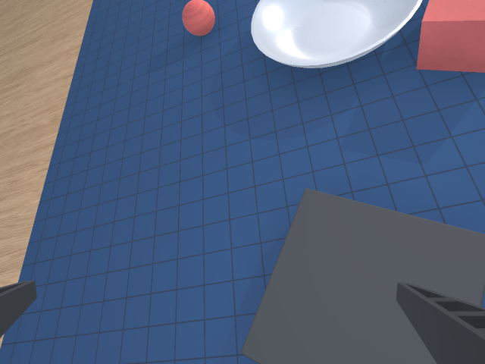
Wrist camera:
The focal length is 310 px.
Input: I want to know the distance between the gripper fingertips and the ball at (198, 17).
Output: That's about 35.6 centimeters.
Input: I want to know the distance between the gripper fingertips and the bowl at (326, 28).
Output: That's about 30.5 centimeters.
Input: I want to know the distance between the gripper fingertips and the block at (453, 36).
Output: That's about 24.7 centimeters.
